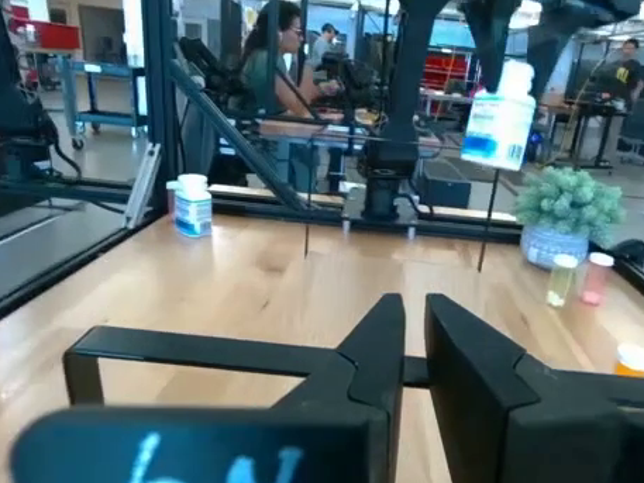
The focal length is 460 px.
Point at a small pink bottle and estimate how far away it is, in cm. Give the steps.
Position in the image: (599, 259)
Edges: (592, 305), (602, 253)
Apparent span = √((602 − 592)² + (305 − 253)²) = 53 px
Actual span ≈ 6.7 cm
Distance = focal length × actual span ÷ apparent span = 460 × 6.7 ÷ 53 = 58.2 cm
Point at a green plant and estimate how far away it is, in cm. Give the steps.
Position in the image: (568, 203)
Edges: (522, 190), (625, 214)
Apparent span = √((625 − 522)² + (214 − 190)²) = 106 px
Actual span ≈ 14.1 cm
Distance = focal length × actual span ÷ apparent span = 460 × 14.1 ÷ 106 = 61.2 cm
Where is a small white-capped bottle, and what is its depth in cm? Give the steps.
Position in the image: (502, 113)
Edges: (489, 165), (515, 61)
Apparent span = √((515 − 489)² + (165 − 61)²) = 107 px
Actual span ≈ 8.7 cm
Distance = focal length × actual span ÷ apparent span = 460 × 8.7 ÷ 107 = 37.4 cm
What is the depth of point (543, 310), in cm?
54.6
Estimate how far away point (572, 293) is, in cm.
60.3
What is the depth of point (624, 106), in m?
4.23
